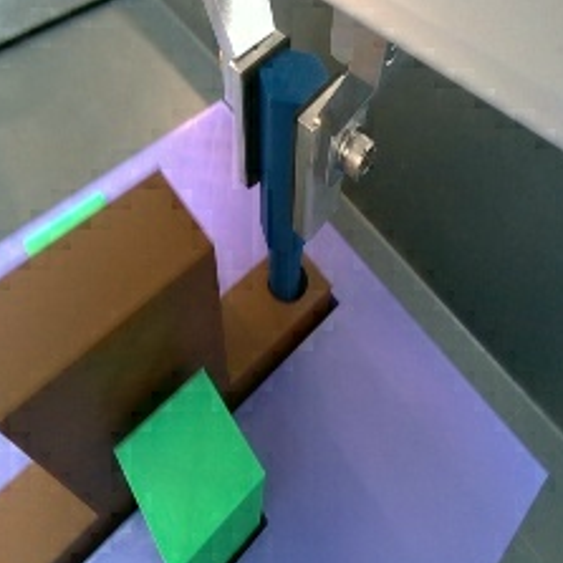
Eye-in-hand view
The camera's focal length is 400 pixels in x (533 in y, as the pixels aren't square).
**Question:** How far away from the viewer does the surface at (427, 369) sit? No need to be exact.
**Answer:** around 18 cm

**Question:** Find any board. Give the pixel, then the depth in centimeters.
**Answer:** (102, 364), 10 cm

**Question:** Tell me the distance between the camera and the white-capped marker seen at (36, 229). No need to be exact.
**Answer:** I can't spot any white-capped marker.

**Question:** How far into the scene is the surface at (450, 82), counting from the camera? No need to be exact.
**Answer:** around 23 cm

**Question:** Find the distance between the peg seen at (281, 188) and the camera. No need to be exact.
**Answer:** around 14 cm

